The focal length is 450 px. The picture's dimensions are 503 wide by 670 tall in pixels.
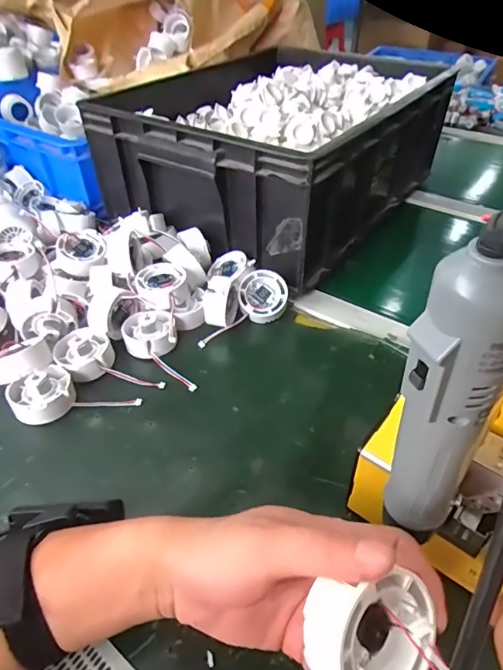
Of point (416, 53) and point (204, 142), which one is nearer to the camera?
point (204, 142)

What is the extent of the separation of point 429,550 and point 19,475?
317 millimetres

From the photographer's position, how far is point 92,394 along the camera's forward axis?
436mm

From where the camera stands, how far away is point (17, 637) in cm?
22.9

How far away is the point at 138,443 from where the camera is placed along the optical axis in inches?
15.40

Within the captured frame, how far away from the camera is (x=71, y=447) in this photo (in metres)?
0.393

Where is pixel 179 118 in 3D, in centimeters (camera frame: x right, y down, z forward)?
(-10.7, -32.5, 67.9)

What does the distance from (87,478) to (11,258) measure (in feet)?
0.973

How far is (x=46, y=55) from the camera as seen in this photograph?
3.075ft

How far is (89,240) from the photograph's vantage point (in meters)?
0.549

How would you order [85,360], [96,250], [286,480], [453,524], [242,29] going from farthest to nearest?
1. [242,29]
2. [96,250]
3. [85,360]
4. [286,480]
5. [453,524]

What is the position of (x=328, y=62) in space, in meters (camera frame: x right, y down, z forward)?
(0.124, -0.440, 0.729)

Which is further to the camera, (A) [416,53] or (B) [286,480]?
(A) [416,53]

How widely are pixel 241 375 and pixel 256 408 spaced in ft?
0.168

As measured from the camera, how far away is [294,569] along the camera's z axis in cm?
18.8

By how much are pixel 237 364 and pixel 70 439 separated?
0.579 feet

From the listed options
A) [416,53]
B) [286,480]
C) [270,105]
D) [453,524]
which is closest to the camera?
[453,524]

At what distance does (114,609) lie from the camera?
23.9cm

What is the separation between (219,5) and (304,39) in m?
0.188

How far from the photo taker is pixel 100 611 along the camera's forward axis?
238 mm

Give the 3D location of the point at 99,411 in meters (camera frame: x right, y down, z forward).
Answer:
(-0.141, 0.071, 0.420)

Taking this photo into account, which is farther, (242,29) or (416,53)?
(416,53)

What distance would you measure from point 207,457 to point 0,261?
13.70 inches
